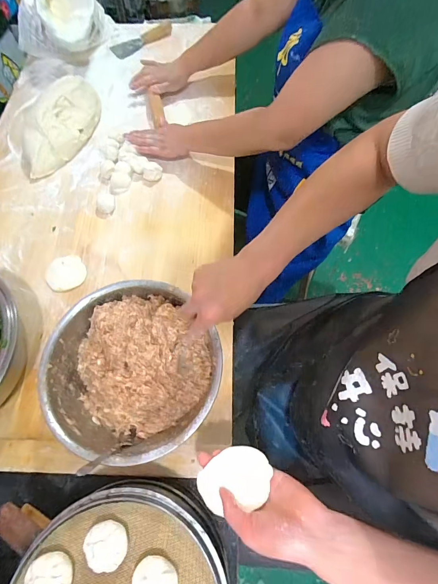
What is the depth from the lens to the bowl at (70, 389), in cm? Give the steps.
Edge pixels: (130, 280), (129, 466)
Physical size across the line of sight: about 29.4 cm
Size in pixels = sqrt((130 - 129)^2 + (466 - 280)^2) = 186 px
Focal length: about 320 px
Distance from the camera = focal length * physical size / size in pixels = 320 * 29.4 / 186 = 50.6 cm
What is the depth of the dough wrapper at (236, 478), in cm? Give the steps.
Edge pixels: (197, 476), (272, 476)
Physical size across the line of sight: about 8.9 cm
Size in pixels = 272 - 197 = 75 px
Distance from the camera = focal length * physical size / size in pixels = 320 * 8.9 / 75 = 38.0 cm
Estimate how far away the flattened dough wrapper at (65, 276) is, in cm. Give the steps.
Edge pixels: (45, 273), (87, 273)
Physical size across the line of sight: about 8.3 cm
Size in pixels = 87 - 45 = 42 px
Distance from the camera = focal length * physical size / size in pixels = 320 * 8.3 / 42 = 63.2 cm
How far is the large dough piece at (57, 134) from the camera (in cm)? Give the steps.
Edge pixels: (93, 88), (24, 168)
Physical size across the line of sight: about 25.1 cm
Size in pixels = sqrt((93 - 24)^2 + (168 - 88)^2) = 106 px
Distance from the camera = focal length * physical size / size in pixels = 320 * 25.1 / 106 = 75.8 cm
